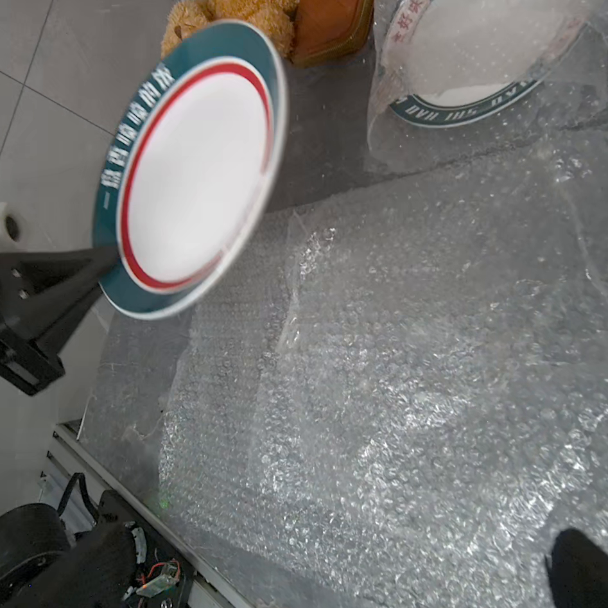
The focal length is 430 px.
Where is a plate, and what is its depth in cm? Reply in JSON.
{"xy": [193, 159], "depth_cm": 31.2}
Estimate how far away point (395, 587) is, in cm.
29.1
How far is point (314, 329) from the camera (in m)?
0.389
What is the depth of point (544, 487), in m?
0.252
